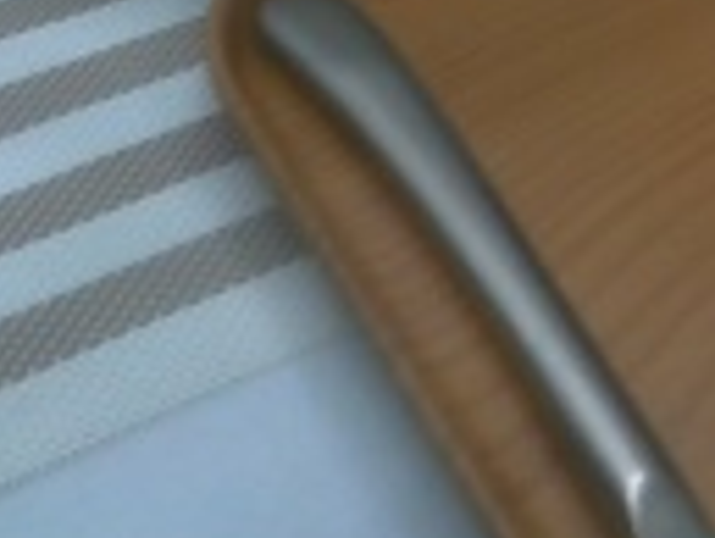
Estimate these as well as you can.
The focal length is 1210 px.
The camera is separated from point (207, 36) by 20 cm.
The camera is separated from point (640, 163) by 20 cm.
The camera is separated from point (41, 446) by 17 cm.
